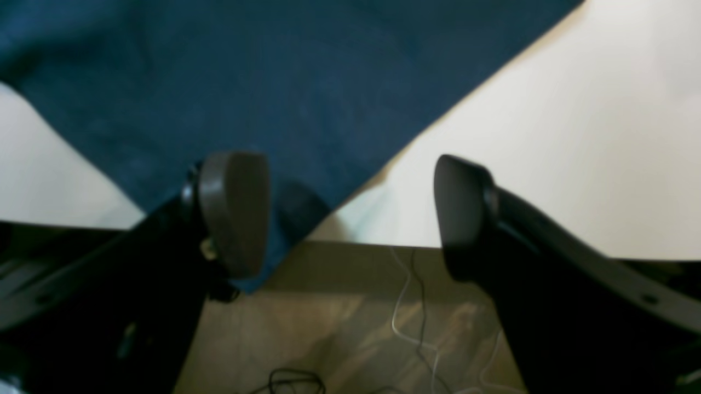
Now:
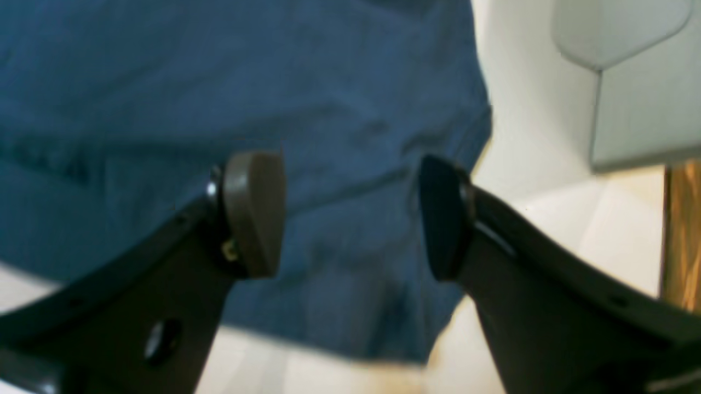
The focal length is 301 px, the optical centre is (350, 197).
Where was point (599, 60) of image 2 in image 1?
out of view
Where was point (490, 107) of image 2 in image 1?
out of view
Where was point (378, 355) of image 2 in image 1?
out of view
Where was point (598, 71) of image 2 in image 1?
out of view
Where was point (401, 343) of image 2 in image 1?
out of view
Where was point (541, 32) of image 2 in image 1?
out of view
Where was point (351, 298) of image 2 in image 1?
out of view
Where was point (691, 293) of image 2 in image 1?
out of view
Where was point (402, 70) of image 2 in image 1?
out of view
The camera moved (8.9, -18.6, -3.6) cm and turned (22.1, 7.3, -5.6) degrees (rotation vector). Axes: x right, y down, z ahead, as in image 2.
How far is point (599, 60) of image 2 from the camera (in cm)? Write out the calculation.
Same point in image 1: out of view, so can't triangulate
Depth ≈ 28.2 cm
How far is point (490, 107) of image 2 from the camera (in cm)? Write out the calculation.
Same point in image 1: out of view, so can't triangulate
Depth ≈ 25.1 cm
